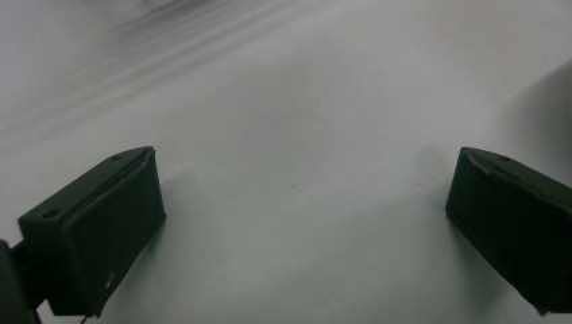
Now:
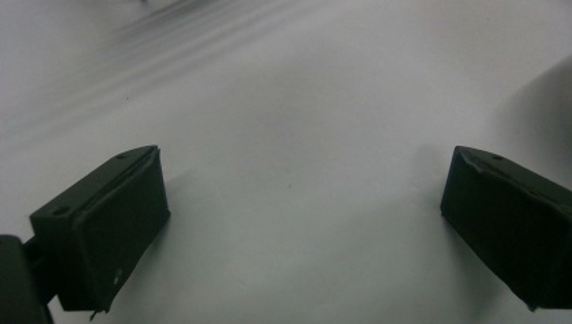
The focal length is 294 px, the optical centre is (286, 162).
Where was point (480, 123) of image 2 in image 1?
[486, 123]
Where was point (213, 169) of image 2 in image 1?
[215, 168]
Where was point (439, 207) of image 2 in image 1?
[444, 208]
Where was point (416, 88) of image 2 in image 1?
[420, 87]
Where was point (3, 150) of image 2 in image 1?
[2, 148]
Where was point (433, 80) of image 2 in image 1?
[438, 79]
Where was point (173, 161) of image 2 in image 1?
[174, 160]
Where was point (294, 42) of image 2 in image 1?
[297, 40]
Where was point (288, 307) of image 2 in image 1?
[290, 308]
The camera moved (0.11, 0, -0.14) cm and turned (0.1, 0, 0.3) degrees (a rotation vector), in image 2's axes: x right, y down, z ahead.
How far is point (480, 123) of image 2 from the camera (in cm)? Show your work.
Match in image 1: (486, 123)
Lens distortion: small
Corrected for the turn = (486, 123) rotated by (-0.1, 0, -0.3) degrees = (486, 122)
Parallax in x = 486 - 480 = 6 px, too small to triangulate
Estimated depth ≈ 11.5 cm
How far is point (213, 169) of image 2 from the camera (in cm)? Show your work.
Match in image 1: (215, 168)
Lens distortion: small
Corrected for the turn = (215, 168) rotated by (-0.1, 0, -0.3) degrees = (215, 169)
Parallax in x = 215 - 213 = 2 px, too small to triangulate
Estimated depth ≈ 10.7 cm
